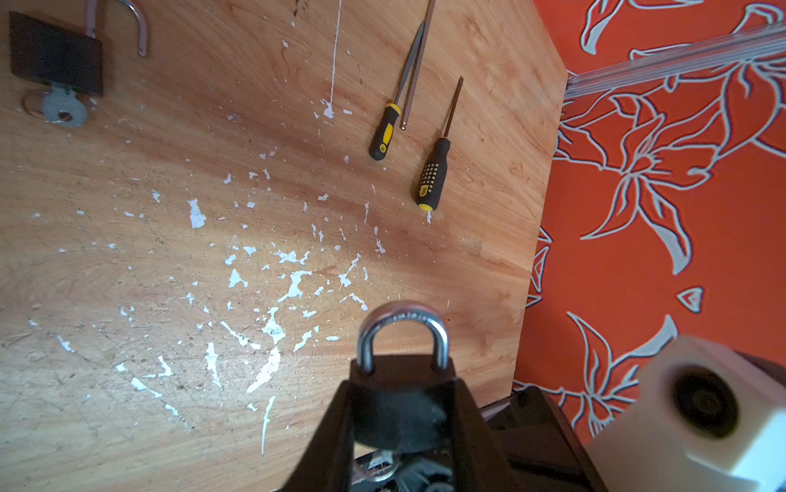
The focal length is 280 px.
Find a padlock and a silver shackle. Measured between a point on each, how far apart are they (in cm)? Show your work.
Padlock: at (402, 386), depth ≈ 7.9 cm
Silver shackle: at (394, 311), depth ≈ 7.5 cm
Difference in the image plane ≈ 2.1 cm
Depth difference = 7.9 − 7.5 = 0.4 cm
Straight-line distance = √(difference in the image plane² + depth difference²) = √(2.1² + 0.4²) = 2.1 cm
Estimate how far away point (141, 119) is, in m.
0.180
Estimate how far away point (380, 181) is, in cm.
31.5
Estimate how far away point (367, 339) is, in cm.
7.8
